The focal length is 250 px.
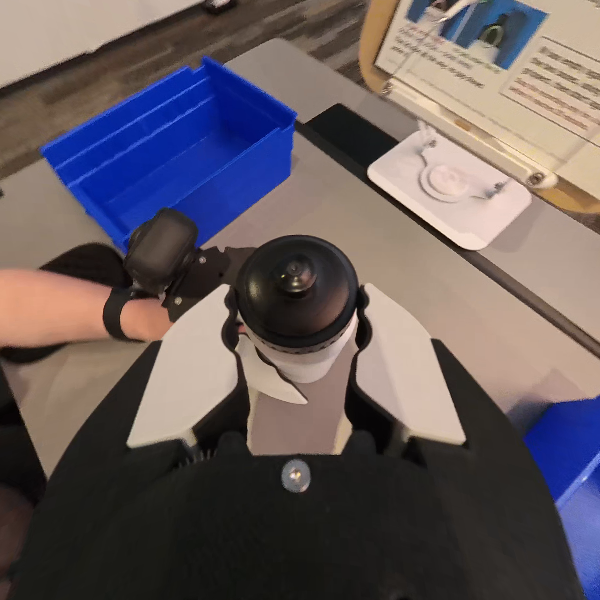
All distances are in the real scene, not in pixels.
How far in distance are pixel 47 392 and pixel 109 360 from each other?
80 mm

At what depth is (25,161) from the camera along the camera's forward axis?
4.998 feet

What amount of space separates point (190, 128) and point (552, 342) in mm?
643

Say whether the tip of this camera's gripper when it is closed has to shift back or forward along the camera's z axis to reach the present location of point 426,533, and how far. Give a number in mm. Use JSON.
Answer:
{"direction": "back", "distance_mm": 103}

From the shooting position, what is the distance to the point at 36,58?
173.1 centimetres

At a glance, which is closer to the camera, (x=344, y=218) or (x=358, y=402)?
(x=358, y=402)

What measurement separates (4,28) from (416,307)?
9.530 feet

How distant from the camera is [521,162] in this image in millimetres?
245

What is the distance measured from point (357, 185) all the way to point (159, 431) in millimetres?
449

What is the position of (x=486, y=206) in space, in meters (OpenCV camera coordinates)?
(0.295, -0.148, 0.398)

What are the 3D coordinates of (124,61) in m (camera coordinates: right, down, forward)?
(-1.313, -1.789, 1.888)

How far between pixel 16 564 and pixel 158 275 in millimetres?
432

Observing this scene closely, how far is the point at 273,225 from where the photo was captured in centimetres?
40.4

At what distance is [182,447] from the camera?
61 millimetres

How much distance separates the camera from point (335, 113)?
1.622ft

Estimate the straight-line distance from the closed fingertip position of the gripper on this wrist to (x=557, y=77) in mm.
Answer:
298

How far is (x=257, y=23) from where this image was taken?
2029 millimetres

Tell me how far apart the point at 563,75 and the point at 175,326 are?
35.8cm

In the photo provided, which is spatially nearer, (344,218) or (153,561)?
(153,561)

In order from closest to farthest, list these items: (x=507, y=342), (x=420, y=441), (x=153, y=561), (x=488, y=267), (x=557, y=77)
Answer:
(x=153, y=561)
(x=420, y=441)
(x=557, y=77)
(x=507, y=342)
(x=488, y=267)

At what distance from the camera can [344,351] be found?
0.328 m

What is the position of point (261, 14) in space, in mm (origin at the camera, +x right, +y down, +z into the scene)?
(-322, -2368, 2086)

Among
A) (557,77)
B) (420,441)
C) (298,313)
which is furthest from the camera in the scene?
(557,77)

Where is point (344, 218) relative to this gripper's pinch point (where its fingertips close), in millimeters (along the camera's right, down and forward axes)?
(74, -125, 259)

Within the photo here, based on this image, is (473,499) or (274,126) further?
(274,126)

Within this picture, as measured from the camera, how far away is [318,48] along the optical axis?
1869 mm

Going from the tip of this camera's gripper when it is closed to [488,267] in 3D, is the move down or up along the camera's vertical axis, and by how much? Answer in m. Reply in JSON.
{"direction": "up", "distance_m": 0.042}
